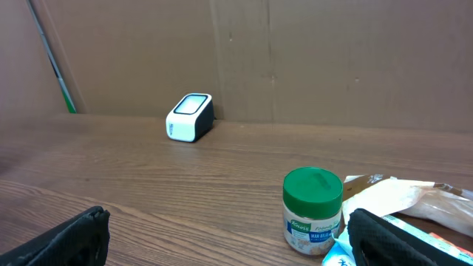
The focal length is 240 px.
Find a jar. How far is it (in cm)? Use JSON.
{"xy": [312, 187], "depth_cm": 26.5}
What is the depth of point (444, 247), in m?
0.22
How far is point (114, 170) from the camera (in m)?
0.51
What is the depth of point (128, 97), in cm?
83.9
